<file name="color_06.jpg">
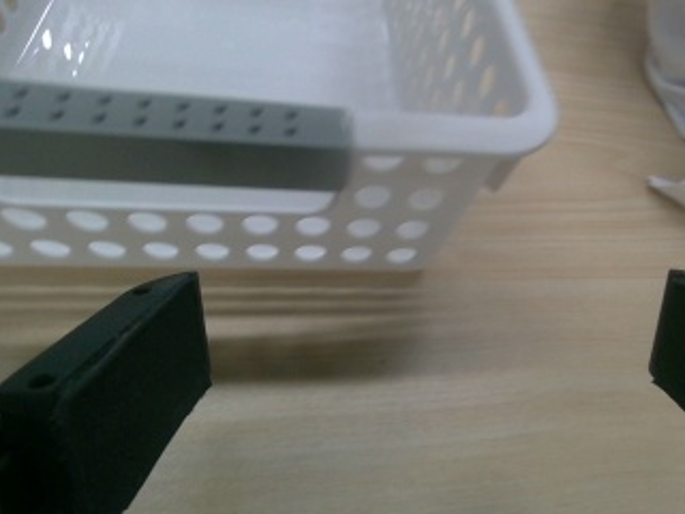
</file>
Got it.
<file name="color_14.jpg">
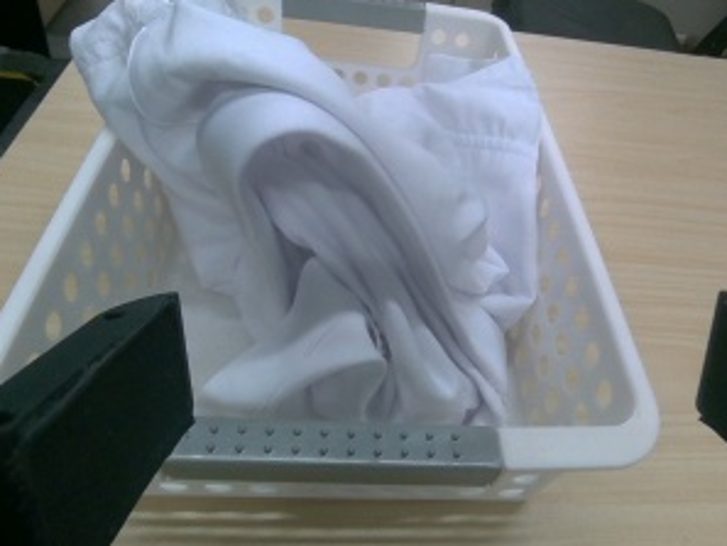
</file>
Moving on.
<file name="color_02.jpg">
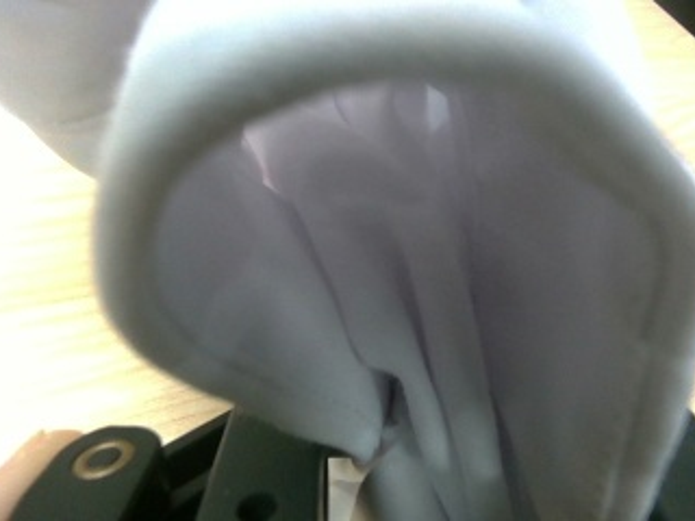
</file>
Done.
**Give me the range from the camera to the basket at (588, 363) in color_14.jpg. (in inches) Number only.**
6.6

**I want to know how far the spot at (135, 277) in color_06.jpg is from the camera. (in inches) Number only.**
5.9

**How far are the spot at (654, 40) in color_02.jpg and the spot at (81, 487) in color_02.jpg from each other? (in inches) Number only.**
16.9

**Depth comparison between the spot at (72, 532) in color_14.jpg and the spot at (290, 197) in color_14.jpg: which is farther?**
spot at (290, 197) in color_14.jpg

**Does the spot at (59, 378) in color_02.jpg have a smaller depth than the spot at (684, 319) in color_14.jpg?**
yes

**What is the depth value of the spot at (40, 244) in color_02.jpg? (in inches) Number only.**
6.1

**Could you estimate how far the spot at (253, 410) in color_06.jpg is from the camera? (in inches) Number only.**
5.2

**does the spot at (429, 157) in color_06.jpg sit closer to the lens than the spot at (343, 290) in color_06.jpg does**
yes

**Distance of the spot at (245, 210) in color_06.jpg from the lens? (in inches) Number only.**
4.7

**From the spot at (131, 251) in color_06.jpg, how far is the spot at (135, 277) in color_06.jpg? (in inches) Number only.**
0.6

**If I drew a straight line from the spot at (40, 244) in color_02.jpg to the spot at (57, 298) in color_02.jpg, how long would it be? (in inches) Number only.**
0.9

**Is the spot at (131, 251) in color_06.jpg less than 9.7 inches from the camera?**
yes

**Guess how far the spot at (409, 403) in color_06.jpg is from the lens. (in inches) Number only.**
5.4

